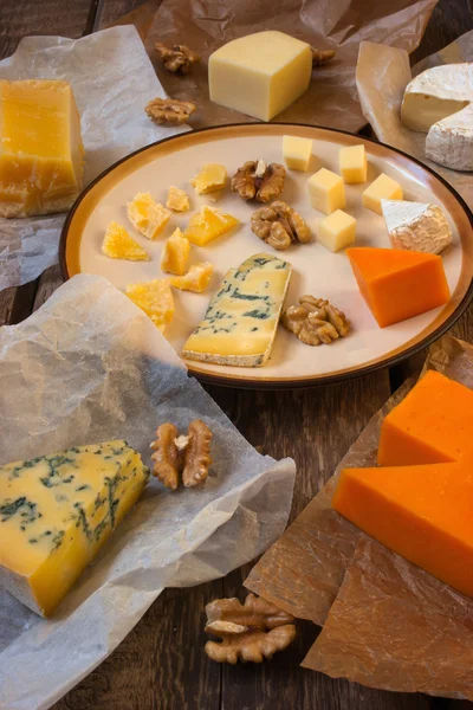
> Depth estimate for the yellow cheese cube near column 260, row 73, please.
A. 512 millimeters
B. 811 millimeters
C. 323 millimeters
B. 811 millimeters
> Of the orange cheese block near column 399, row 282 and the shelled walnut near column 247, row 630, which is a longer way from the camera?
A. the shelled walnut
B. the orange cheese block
B. the orange cheese block
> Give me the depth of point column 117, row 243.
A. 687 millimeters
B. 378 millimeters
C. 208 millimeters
A. 687 millimeters
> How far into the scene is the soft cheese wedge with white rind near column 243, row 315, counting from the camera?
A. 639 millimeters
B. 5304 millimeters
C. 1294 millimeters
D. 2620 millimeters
A. 639 millimeters
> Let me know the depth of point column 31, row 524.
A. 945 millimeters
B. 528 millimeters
B. 528 millimeters
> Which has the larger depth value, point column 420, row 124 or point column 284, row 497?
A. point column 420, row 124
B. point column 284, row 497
A. point column 420, row 124
